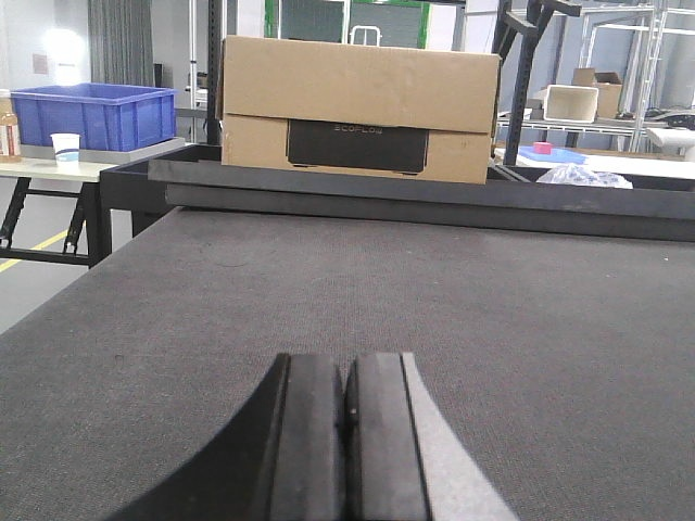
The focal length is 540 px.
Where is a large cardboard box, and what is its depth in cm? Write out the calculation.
Pixel: (358, 109)
Edges: (221, 100), (492, 119)
Span in pixels = √((492 − 221)² + (119 − 100)²) = 272 px
Physical span ≈ 45.0 cm
Distance from the camera = focal length × physical span ÷ span in pixels = 540 × 45.0 ÷ 272 = 89.3 cm
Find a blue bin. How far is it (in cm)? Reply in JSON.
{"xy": [92, 114], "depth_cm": 139.2}
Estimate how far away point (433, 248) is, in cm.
78.9
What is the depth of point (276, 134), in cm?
89.4
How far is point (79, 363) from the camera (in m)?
0.437
